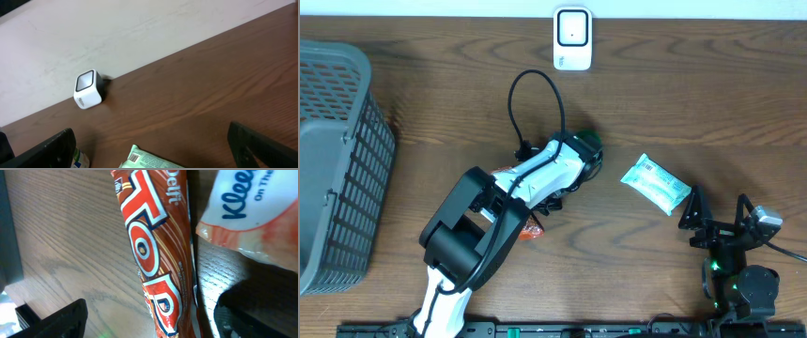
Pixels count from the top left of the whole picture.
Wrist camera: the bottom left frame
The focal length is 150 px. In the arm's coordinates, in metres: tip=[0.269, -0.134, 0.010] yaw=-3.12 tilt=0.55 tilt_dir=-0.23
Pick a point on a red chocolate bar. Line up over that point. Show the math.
Red chocolate bar: at (153, 254)
Spot straight below the gripper: (165, 289)
Gap right in the image ≈ 0.008 m (as if seen from straight overhead; perspective puts the point's pixel left of the landing spot)
Gap up in the image ≈ 0.039 m
Image right, in the arm's axes = (cos(yaw), sin(yaw)) = (cos(-3.12), sin(-3.12)) = (-1.000, -0.022)
Image up, in the arm's axes = (-sin(yaw), cos(yaw)) = (0.022, -1.000)
Move = gap right × image right + gap up × image up = 0.008 × (-1.000, -0.022) + 0.039 × (0.022, -1.000) = (-0.007, -0.039) m
Target = tip + move = (0.269, -0.134) + (-0.007, -0.039) = (0.262, -0.173) m
Distance to move = √((-0.007)² + (-0.039)²) = 0.040 m
Already lined up (within 0.02 m)? 0.040 ≥ 0.02, so no
